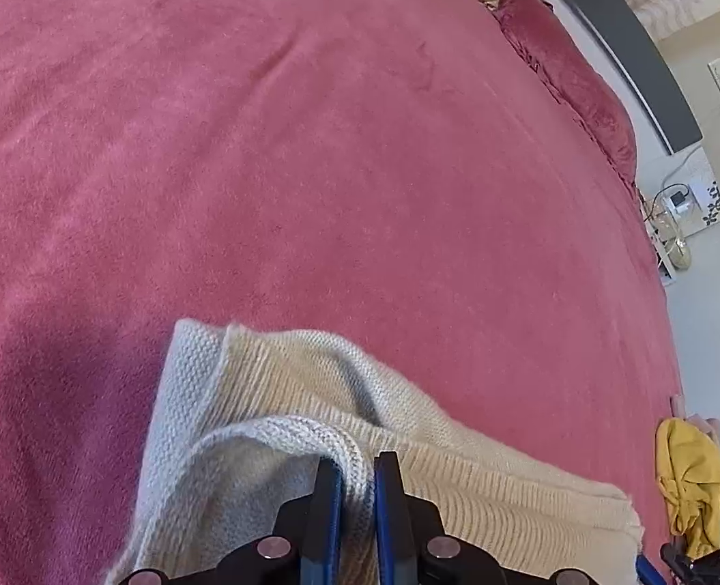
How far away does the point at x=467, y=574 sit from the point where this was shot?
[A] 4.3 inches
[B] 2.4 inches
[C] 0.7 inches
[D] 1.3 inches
[B] 2.4 inches
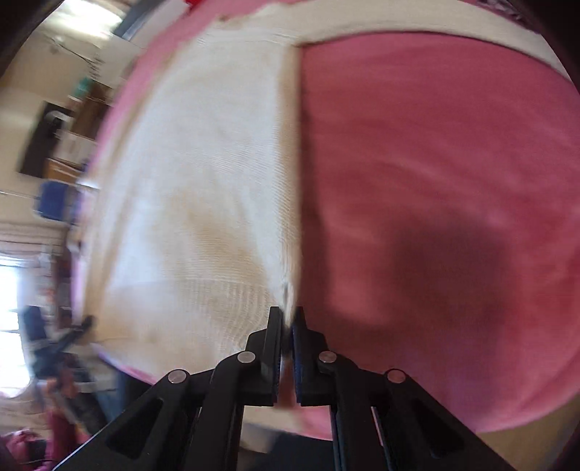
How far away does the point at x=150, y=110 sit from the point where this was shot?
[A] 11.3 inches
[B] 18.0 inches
[A] 11.3 inches
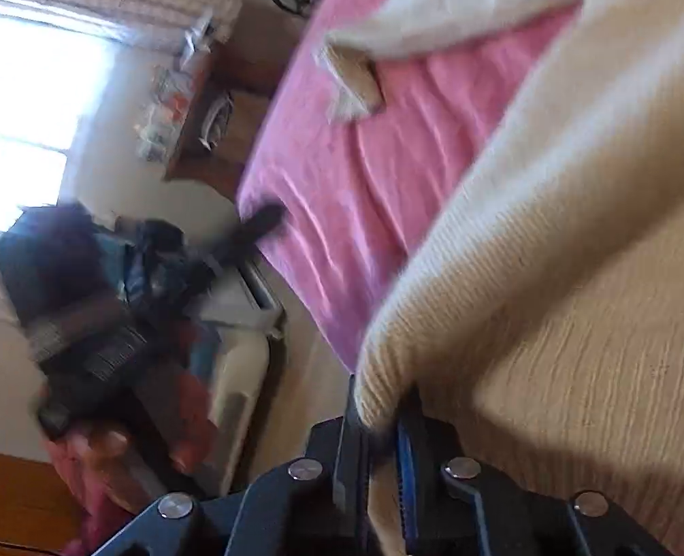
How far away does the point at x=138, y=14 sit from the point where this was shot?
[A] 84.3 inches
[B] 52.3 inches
[B] 52.3 inches
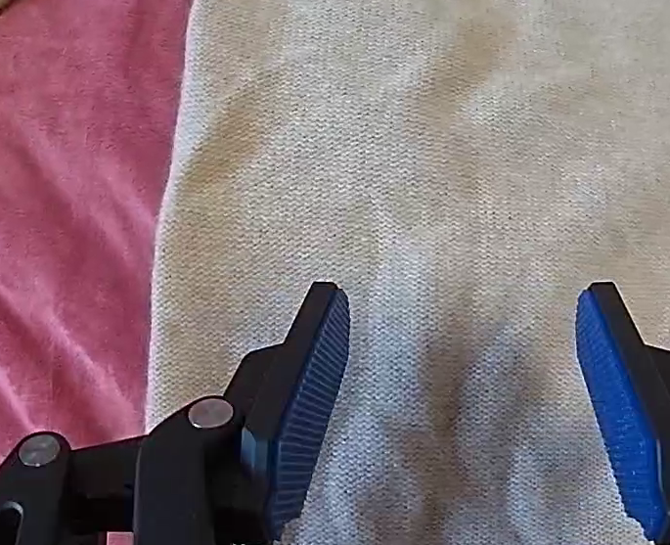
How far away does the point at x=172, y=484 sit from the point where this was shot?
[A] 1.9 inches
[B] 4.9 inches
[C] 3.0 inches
[C] 3.0 inches
